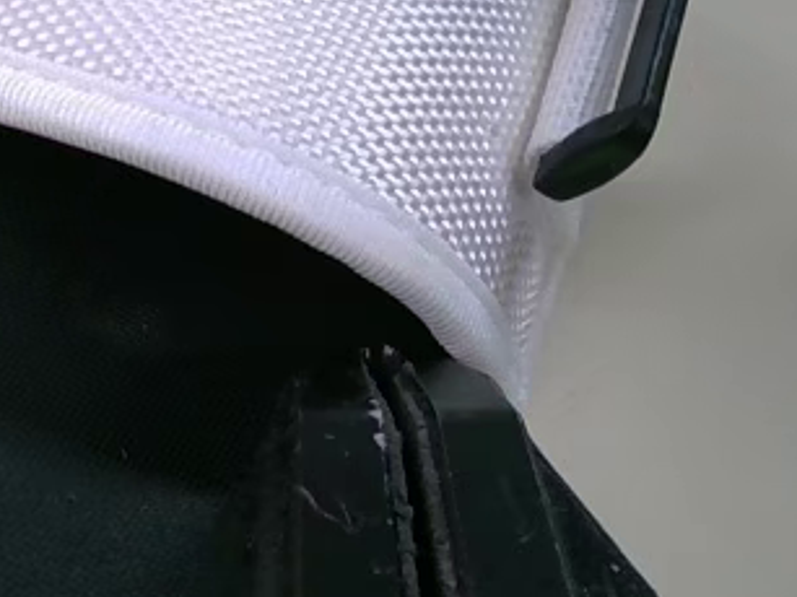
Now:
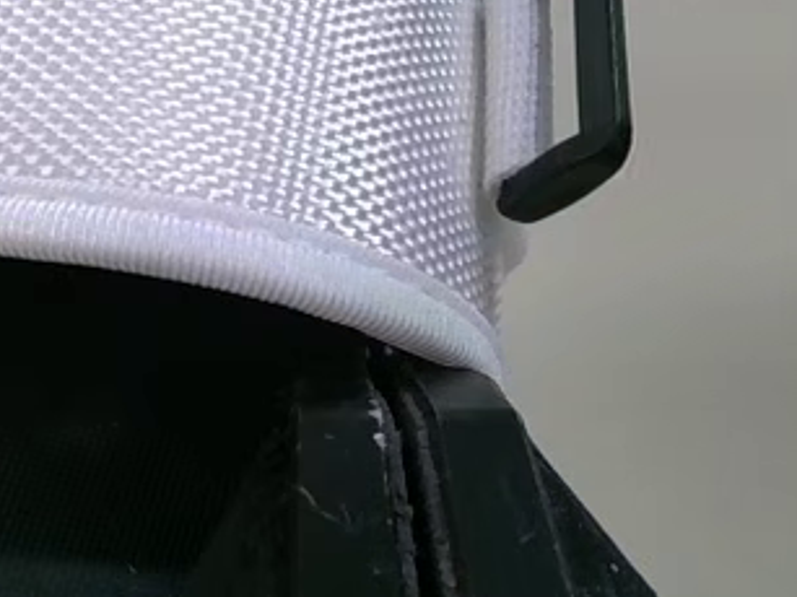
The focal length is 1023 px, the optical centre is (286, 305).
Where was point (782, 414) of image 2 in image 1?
[786, 265]
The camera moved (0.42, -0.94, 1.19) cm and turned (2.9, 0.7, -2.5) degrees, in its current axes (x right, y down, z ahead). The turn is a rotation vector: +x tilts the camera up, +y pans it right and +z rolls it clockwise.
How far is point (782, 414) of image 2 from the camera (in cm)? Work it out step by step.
In image 1: (786, 265)
Lens distortion: small
Without the rotation = (786, 265) rotated by (-2.9, -0.7, 2.5) degrees = (771, 338)
Disparity in y = 338 - 414 = -76 px
Pixels from centre = 338 - 305 = 33 px
Depth = (focal length · move down - pixels from centre · move ahead) / disparity = (1023 · (-0.94) - 33 · 1.19) / (-76) = (-961.62 - 39.27) / (-76) = -1000.89 / (-76) = 13.2 cm
